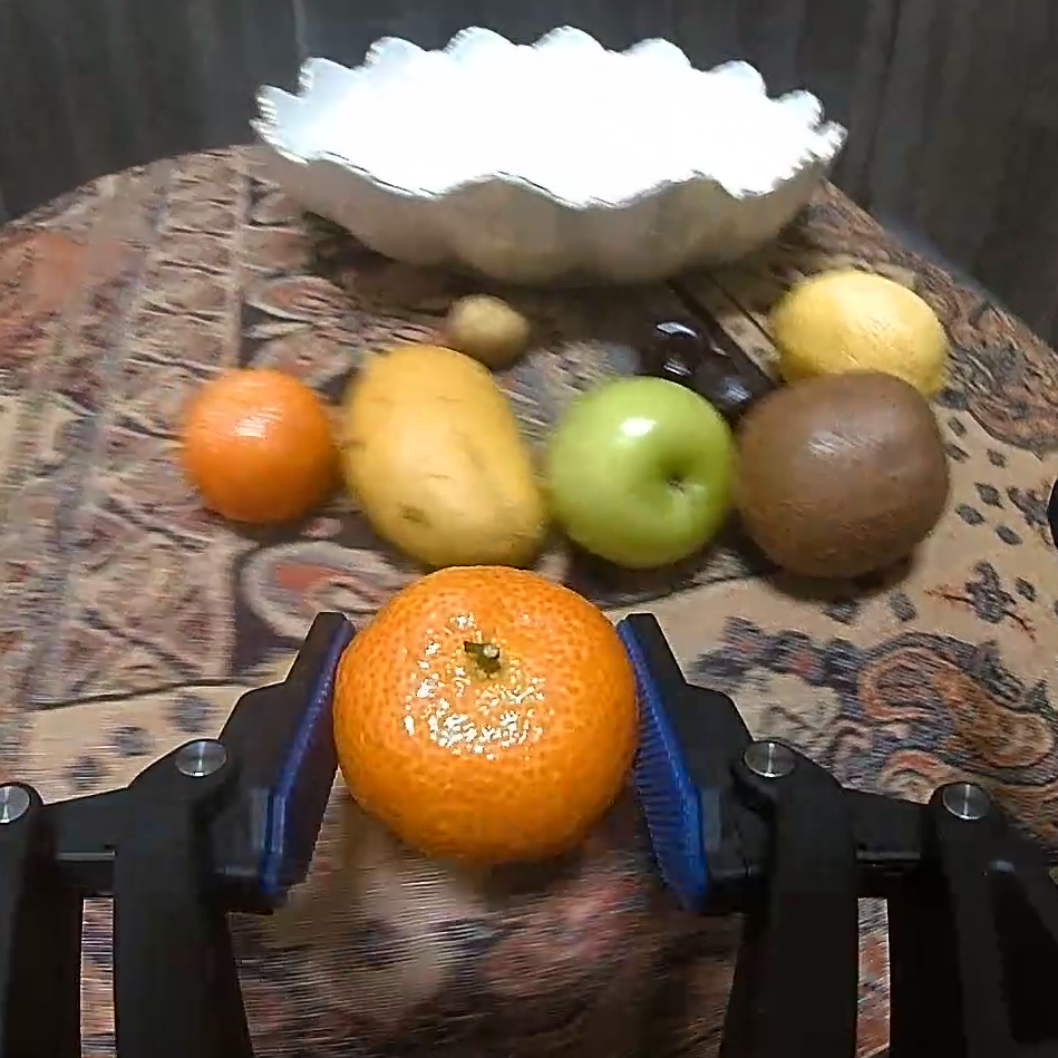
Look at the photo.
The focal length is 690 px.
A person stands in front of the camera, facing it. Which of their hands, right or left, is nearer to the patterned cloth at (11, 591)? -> right
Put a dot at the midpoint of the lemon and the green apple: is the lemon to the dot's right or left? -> right
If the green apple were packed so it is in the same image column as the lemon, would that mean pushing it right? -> yes
